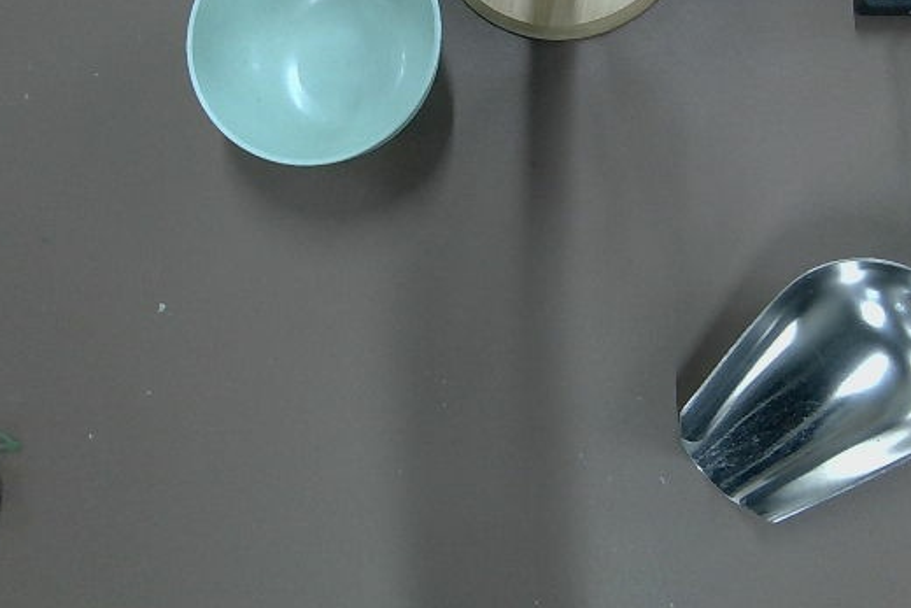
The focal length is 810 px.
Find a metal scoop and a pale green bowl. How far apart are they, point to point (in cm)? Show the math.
Metal scoop: pixel (852, 374), depth ≈ 40.0 cm
Pale green bowl: pixel (316, 21), depth ≈ 46.4 cm
Offset across the image ≈ 33.6 cm
Depth offset = 46.4 - 40.0 = 6.4 cm
Distance = √(offset across the image² + depth offset²) = √(33.6² + 6.4²) = 34.2 cm
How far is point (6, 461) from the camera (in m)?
0.470
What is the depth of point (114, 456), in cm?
46.2
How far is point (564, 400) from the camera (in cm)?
43.6
